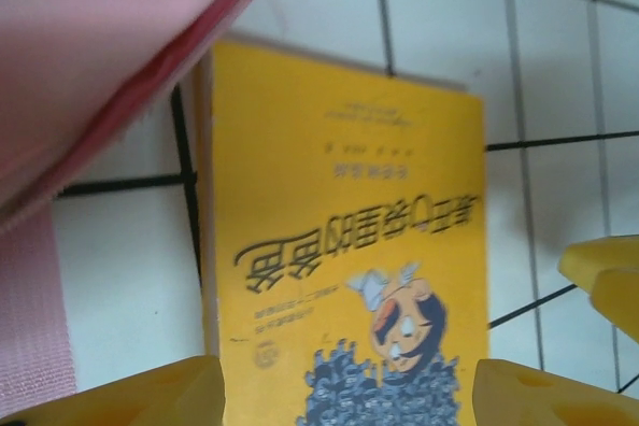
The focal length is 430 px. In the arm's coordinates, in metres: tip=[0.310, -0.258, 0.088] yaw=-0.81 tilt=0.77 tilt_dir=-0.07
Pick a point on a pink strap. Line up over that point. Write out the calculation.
Pink strap: at (32, 308)
Where the gripper would land: (243, 330)
Error right in the image ≈ -0.058 m
Error up in the image ≈ 0.011 m
Image right, in the arm's axes = (cos(yaw), sin(yaw)) = (cos(-0.81), sin(-0.81)) = (0.689, -0.724)
Image up, in the arm's axes = (-sin(yaw), cos(yaw)) = (0.724, 0.689)
Move = error right × image right + error up × image up = -0.058 × (0.689, -0.724) + 0.011 × (0.724, 0.689) = (-0.032, 0.050) m
New position = tip + move = (0.310, -0.258) + (-0.032, 0.050) = (0.278, -0.208) m
Length of the move = √((-0.032)² + 0.050²) = 0.059 m
Already lined up (within 0.02 m)? 0.059 ≥ 0.02, so no
